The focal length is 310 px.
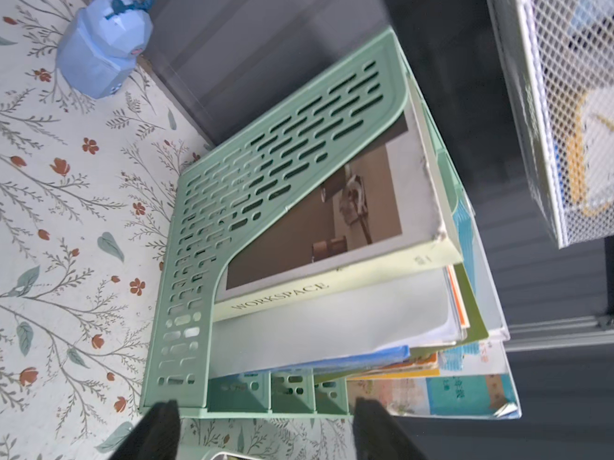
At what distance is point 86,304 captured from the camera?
249 millimetres

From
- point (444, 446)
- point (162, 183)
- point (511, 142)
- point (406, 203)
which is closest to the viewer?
point (406, 203)

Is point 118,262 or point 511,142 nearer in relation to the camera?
point 118,262

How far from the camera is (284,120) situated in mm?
300

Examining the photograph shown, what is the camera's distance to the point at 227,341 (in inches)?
11.60

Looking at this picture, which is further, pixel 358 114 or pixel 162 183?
pixel 162 183

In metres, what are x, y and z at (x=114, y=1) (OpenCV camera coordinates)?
(-0.166, -0.184, 0.253)

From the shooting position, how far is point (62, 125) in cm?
27.3

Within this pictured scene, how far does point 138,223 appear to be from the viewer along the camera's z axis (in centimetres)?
31.5

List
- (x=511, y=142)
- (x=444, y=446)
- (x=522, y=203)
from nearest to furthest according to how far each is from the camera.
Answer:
(x=511, y=142) → (x=522, y=203) → (x=444, y=446)

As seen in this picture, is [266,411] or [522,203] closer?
[266,411]

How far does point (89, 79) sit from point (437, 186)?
0.329m

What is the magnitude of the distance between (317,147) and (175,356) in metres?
0.209

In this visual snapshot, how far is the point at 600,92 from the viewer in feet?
0.934

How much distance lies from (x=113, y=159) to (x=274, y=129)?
0.176 metres

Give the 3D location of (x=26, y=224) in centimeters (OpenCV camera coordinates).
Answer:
(-23.0, -0.4, 22.6)

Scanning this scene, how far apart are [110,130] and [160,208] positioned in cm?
9.4

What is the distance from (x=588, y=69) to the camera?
0.909 ft

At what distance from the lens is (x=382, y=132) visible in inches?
9.06

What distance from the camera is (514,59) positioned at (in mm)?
305

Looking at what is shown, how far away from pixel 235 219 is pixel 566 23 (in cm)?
28.4

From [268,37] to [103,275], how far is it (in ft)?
1.053

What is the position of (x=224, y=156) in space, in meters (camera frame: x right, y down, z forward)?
(-0.092, -0.075, 0.337)
